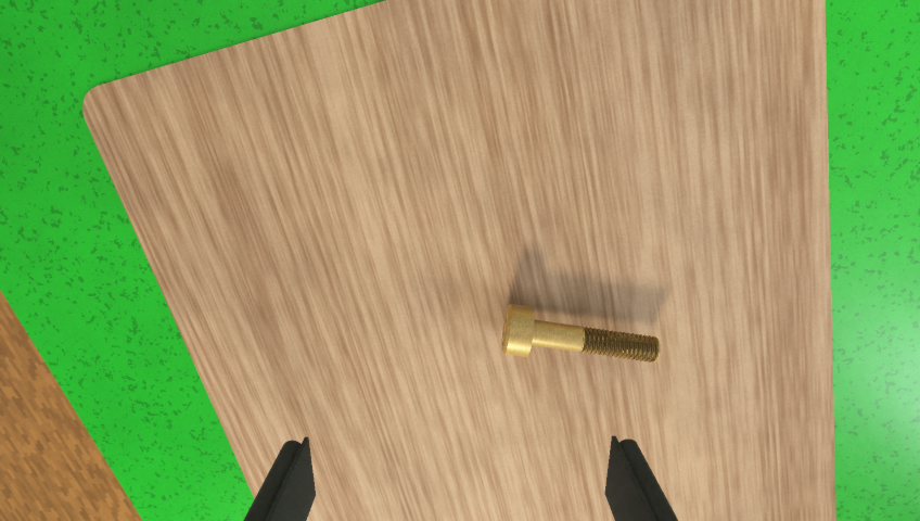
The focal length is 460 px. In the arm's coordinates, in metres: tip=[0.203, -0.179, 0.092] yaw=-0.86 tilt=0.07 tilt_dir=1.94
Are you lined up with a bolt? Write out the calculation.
Bolt: at (571, 338)
Spot straight below the gripper: (472, 328)
Offset right in the image ≈ 0.037 m
Offset up in the image ≈ 0.003 m
Image right, in the arm's axes = (cos(yaw), sin(yaw)) = (cos(-0.86), sin(-0.86)) = (0.652, -0.758)
Image up, in the arm's axes = (-sin(yaw), cos(yaw)) = (0.758, 0.652)
Move = offset right × image right + offset up × image up = 0.037 × (0.652, -0.758) + 0.003 × (0.758, 0.652) = (0.026, -0.026) m
Target = tip + move = (0.203, -0.179) + (0.026, -0.026) = (0.229, -0.205) m
Length of the move = √(0.026² + (-0.026)²) = 0.037 m
Lined up (within 0.02 m)? 0.037 ≥ 0.02, so no
